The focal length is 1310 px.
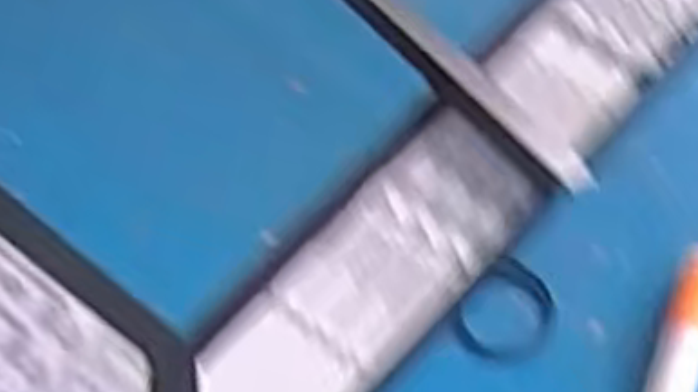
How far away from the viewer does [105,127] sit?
2046 millimetres

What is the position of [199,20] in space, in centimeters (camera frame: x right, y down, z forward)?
(-21.6, -25.5, 194.0)

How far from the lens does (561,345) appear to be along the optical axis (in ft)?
5.110

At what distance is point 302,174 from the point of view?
193.0cm

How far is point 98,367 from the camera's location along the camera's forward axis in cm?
62.4

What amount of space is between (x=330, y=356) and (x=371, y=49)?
4.036ft

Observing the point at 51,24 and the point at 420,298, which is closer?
the point at 420,298

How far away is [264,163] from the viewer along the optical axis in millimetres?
1950

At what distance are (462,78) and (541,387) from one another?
900mm

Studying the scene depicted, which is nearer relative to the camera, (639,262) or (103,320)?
(103,320)

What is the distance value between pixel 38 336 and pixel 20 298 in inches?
0.86

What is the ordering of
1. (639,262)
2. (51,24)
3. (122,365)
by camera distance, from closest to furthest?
(122,365), (639,262), (51,24)

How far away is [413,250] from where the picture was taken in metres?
0.640

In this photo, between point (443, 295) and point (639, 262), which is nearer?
point (443, 295)

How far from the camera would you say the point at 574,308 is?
61.93 inches

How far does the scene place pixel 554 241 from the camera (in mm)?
1606

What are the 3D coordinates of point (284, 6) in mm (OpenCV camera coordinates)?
(-90, -270, 1888)

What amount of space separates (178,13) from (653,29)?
4.370 ft

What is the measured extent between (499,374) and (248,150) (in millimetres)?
598

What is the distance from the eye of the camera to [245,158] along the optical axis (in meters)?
1.961

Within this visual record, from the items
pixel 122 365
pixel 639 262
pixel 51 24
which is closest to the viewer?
pixel 122 365

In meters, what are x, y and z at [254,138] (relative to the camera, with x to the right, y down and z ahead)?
(-0.138, -0.085, 1.949)
